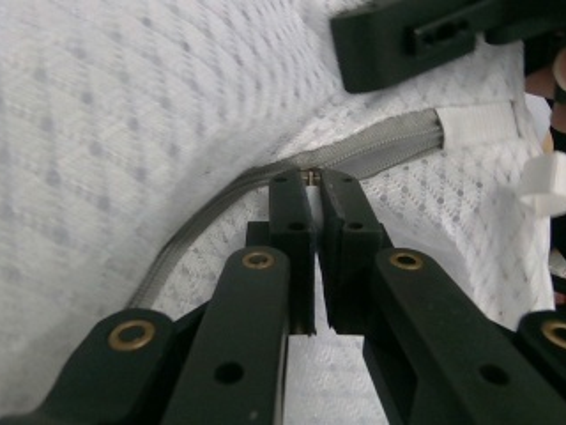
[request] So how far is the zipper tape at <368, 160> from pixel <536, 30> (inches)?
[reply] 2.2 in
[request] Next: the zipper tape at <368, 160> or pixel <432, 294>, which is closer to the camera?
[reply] pixel <432, 294>
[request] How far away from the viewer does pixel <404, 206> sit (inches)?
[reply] 5.0 in
